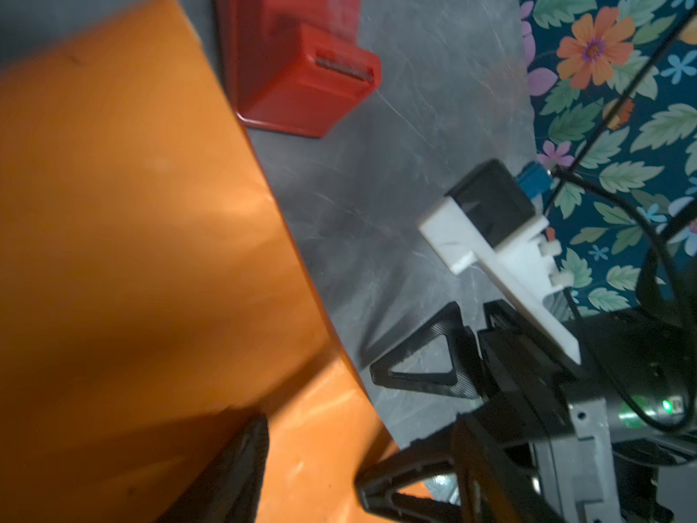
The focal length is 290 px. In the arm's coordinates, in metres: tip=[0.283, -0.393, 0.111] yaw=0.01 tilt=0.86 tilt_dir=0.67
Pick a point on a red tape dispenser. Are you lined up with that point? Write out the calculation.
Red tape dispenser: pixel (299, 73)
Going straight down, the gripper lands at: (331, 406)
Offset right in the picture: about -0.006 m
Offset up in the picture: about 0.122 m
Picture right, in the arm's axes = (cos(yaw), sin(yaw)) = (cos(0.01), sin(0.01)) = (1.000, 0.010)
Picture up, in the arm's axes = (-sin(yaw), cos(yaw)) = (-0.010, 1.000)
Move = offset right * picture right + offset up * picture up = -0.006 * (1.000, 0.010) + 0.122 * (-0.010, 1.000) = (-0.007, 0.122) m
New position = tip + move = (0.283, -0.393) + (-0.007, 0.122) = (0.276, -0.271) m
Distance to move = sqrt((-0.007)^2 + 0.122^2) = 0.122 m
Lined up (within 0.02 m)? 0.122 >= 0.02, so no
